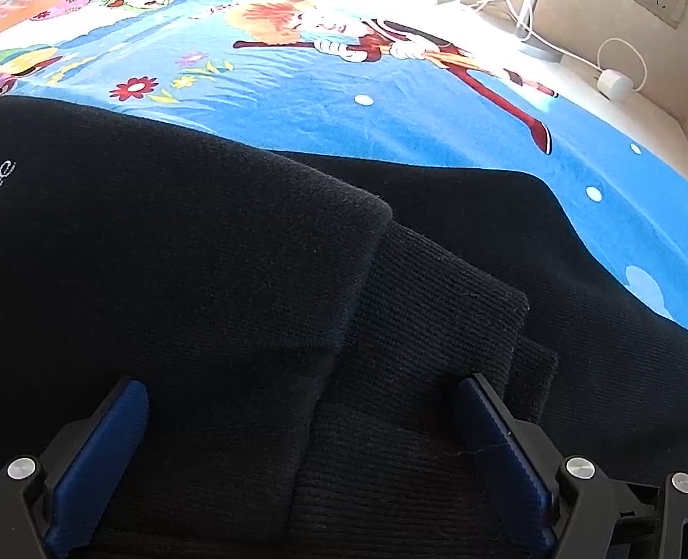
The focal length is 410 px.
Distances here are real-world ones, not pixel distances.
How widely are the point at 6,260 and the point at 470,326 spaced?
151 mm

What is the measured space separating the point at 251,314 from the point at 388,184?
0.258ft

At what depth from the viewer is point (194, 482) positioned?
0.090 meters

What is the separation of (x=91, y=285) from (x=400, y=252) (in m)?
0.093

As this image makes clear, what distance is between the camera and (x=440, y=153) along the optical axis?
0.231 metres

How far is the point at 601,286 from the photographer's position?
0.152 m

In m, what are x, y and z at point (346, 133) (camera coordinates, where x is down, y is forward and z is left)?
(-0.084, 0.227, -0.003)

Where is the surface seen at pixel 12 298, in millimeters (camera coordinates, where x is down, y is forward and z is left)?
(6, 99, 105)

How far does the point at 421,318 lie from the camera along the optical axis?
11.5 centimetres

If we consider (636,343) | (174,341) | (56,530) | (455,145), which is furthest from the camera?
(455,145)

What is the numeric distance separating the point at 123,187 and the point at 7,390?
0.076 meters

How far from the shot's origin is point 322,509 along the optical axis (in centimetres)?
9.0

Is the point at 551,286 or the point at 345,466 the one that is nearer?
the point at 345,466

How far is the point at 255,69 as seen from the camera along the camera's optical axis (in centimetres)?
26.5

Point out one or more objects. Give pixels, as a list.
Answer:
- white cable (571, 54)

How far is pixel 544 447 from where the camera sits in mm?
80

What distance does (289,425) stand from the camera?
0.321ft

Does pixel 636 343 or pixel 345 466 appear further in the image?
pixel 636 343
